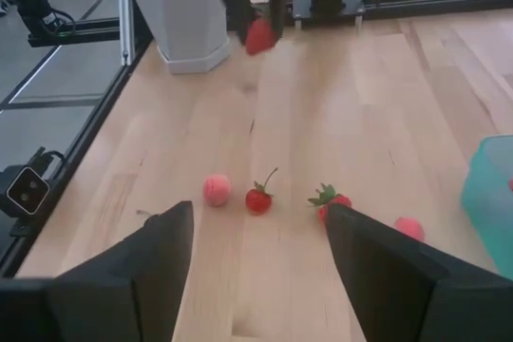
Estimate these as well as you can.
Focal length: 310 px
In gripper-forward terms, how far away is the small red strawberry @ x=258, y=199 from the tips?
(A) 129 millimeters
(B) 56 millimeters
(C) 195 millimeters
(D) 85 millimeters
C
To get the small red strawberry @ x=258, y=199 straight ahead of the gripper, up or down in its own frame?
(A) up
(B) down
B
